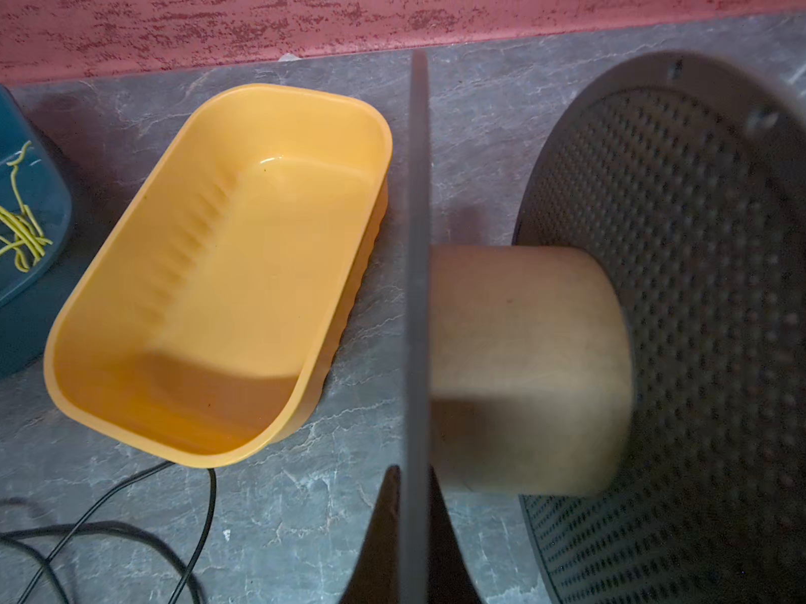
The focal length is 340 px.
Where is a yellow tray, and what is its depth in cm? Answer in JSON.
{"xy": [199, 325], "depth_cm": 26.6}
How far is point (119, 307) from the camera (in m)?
0.229
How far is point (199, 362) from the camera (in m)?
0.255
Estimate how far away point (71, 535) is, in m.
0.218
